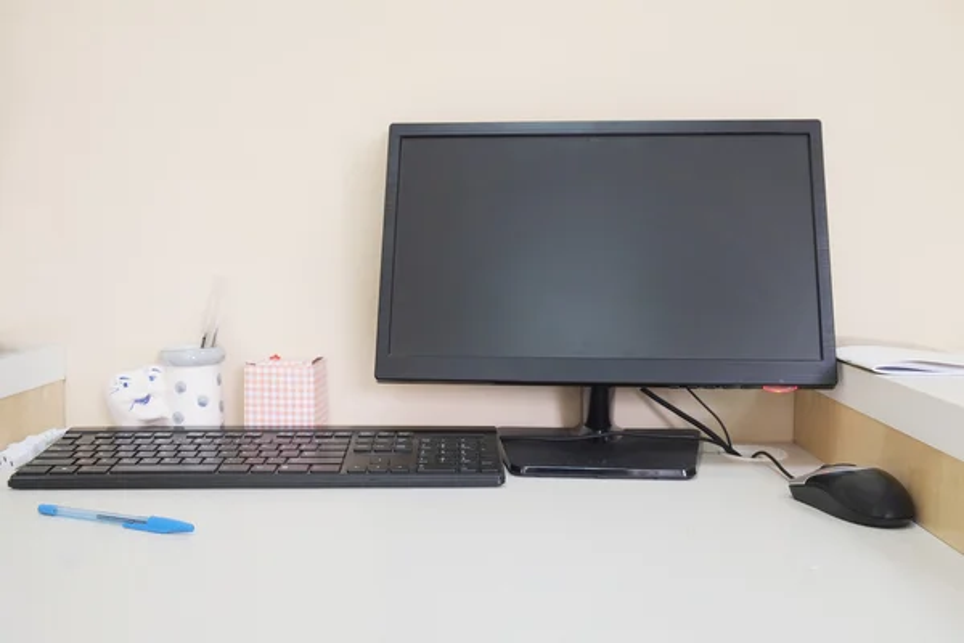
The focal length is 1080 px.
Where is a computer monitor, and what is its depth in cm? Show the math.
Pixel: (608, 266)
Edge pixels: (383, 266), (829, 269)
Span in pixels = √((829 − 383)² + (269 − 266)²) = 446 px
True span ≈ 44.1 cm
Distance from the camera = focal length × true span ÷ span in pixels = 1080 × 44.1 ÷ 446 = 106.8 cm
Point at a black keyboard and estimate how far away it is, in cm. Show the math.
Pixel: (269, 462)
Edge pixels: (8, 481), (500, 457)
Span in pixels = √((500 − 8)² + (481 − 457)²) = 493 px
True span ≈ 46.0 cm
Distance from the camera = focal length × true span ÷ span in pixels = 1080 × 46.0 ÷ 493 = 100.8 cm
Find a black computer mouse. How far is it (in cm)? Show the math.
Pixel: (857, 495)
Edge pixels: (791, 481), (913, 508)
Span in pixels = √((913 − 791)² + (508 − 481)²) = 125 px
True span ≈ 10.4 cm
Distance from the camera = focal length × true span ÷ span in pixels = 1080 × 10.4 ÷ 125 = 89.9 cm
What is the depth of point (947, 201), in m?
1.15
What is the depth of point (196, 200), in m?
1.17
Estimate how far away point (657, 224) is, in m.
1.07
